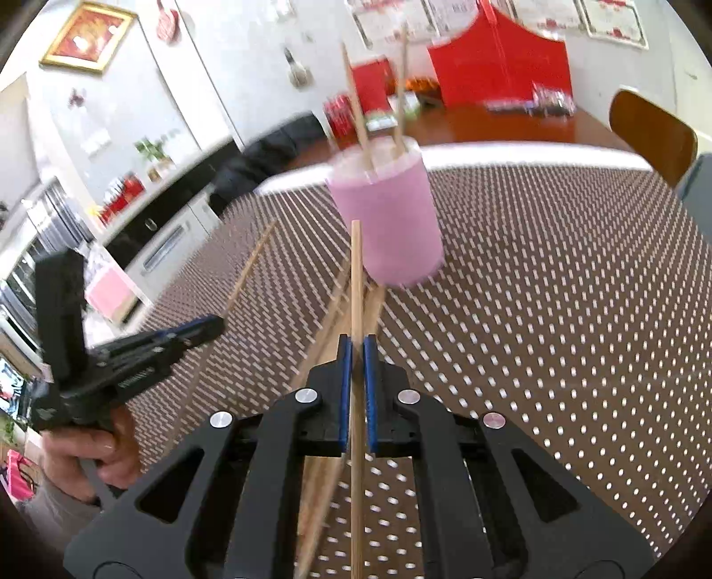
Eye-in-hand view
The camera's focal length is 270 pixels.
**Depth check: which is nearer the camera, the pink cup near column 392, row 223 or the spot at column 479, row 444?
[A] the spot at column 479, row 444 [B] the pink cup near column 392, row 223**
A

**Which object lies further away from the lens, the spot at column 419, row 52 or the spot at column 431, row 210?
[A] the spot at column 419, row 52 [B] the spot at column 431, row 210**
A

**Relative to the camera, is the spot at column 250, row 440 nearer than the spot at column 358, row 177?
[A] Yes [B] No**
A

